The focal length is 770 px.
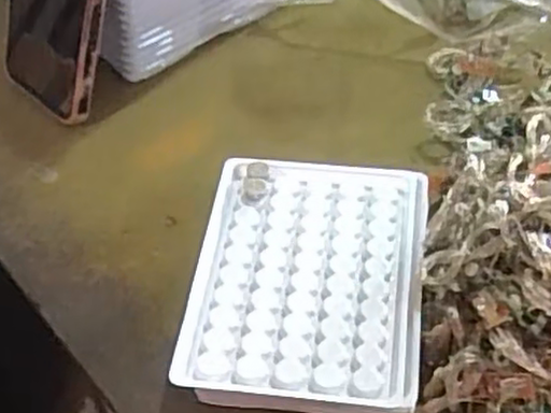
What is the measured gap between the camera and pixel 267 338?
32.0 centimetres

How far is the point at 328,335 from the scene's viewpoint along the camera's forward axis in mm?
319

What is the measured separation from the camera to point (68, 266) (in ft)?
1.301

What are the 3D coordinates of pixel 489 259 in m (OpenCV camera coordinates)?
(0.091, 0.023, 0.324)

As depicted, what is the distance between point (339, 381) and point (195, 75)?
0.835ft

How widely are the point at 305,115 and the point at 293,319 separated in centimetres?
17.2

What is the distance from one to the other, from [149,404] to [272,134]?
0.605 ft

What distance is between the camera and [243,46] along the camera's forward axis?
51.1cm

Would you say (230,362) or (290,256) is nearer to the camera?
(230,362)

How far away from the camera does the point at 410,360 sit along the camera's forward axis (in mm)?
313

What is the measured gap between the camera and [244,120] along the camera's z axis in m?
0.468

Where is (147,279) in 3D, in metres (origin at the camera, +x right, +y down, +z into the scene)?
(-0.064, 0.037, 0.388)

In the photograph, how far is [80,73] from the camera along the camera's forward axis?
45.2 cm

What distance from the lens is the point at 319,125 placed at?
0.459 m

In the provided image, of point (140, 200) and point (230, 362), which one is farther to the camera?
point (140, 200)

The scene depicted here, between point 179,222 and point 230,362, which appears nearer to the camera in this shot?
point 230,362

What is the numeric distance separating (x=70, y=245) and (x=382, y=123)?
0.621 ft

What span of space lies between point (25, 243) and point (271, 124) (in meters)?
0.155

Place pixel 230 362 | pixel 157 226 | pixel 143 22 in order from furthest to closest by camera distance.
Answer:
pixel 143 22 > pixel 157 226 > pixel 230 362

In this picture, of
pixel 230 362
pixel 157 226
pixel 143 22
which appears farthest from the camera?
pixel 143 22

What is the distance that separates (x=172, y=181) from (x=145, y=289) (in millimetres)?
77

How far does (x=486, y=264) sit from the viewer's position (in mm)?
325

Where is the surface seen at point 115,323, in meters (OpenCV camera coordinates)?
(-0.077, 0.057, 0.371)
